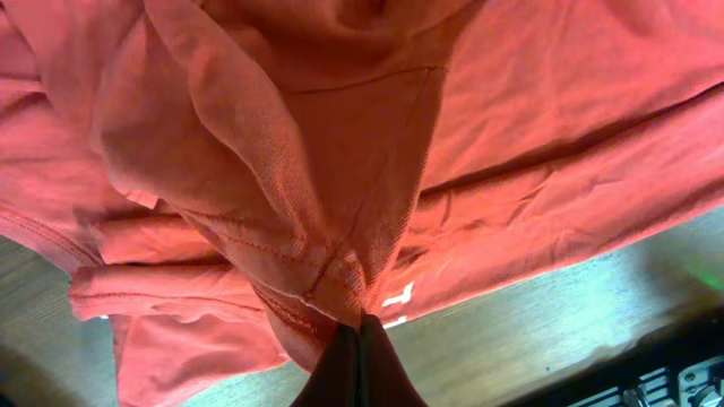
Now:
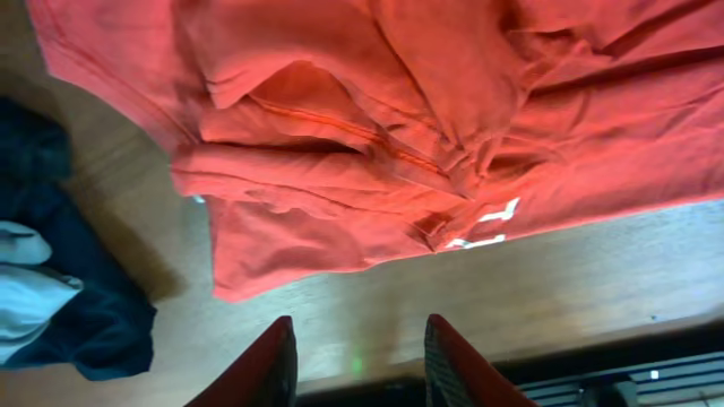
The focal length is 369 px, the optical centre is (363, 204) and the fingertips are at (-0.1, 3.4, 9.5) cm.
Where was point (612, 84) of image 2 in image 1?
[465, 187]
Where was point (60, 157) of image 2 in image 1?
out of view
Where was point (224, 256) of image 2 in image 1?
[130, 373]
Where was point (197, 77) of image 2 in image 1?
[100, 202]
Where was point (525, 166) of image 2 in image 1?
[411, 258]
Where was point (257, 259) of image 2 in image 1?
[168, 371]
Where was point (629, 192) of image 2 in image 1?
[500, 268]
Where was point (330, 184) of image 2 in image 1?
[238, 292]
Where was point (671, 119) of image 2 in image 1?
[514, 211]
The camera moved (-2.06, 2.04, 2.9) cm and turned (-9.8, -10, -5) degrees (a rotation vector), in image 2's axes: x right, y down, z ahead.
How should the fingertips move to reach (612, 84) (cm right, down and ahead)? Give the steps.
Match in image 1: (465, 187)
Lens distortion: small
With the camera's turn undone = (465, 187) rotated by (9.8, 10, 5) degrees = (546, 132)
Parallax in x = 546 − 612 = -66 px
Pixels from centre = 546 − 363 = 183 px
Depth = (focal length × move right − pixels from centre × move ahead) ÷ parallax = (369 × (-2.06) − 183 × 2.9) ÷ (-66) = (-760.14 − 530.7) ÷ (-66) = -1290.84 ÷ (-66) = 19.6 cm
Right of the camera ≈ 13.5 cm
Down from the camera ≈ -6.4 cm
Offset = (right, down, depth) − fingertips = (13.5, -6.4, 19.6) − (-0.1, 3.4, 9.5) = (13.6, -9.8, 10.1) cm
If I closed now, would that point be between the fingertips? no
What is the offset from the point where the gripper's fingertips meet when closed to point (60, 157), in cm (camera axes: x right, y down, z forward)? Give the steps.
Match in image 1: out of view, so can't triangulate
Depth by eye ≈ 23.7 cm
Right of the camera ≈ -19.8 cm
Down from the camera ≈ -3.0 cm
Offset = (right, down, depth) − fingertips = (-19.8, -3.0, 23.7) − (-0.1, 3.4, 9.5) = (-19.7, -6.4, 14.2) cm
If I closed now, would that point be between the fingertips? no
